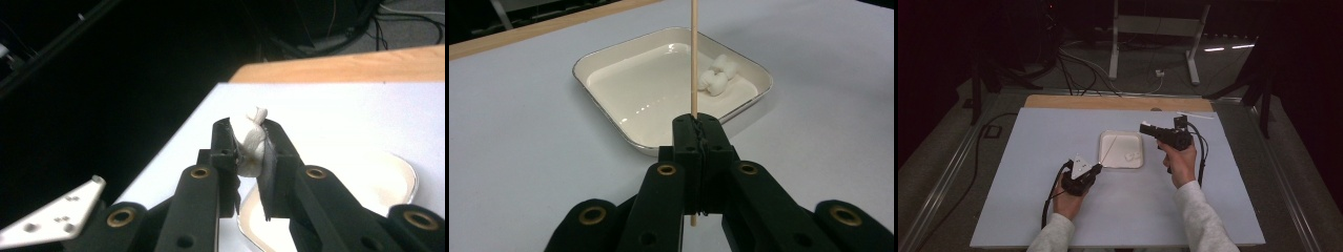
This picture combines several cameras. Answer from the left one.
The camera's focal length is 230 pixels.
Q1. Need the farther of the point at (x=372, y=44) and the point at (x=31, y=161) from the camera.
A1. point at (x=372, y=44)

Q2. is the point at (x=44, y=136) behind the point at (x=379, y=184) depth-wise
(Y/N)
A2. Y

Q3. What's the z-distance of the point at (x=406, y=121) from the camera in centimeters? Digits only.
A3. 25.7

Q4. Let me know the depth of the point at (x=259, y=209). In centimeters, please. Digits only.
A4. 29.1

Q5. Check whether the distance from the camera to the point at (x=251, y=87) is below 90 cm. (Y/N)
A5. Y

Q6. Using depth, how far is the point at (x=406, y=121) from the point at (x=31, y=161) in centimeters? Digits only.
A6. 77.3

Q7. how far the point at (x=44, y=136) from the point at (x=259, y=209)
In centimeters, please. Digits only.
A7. 59.3

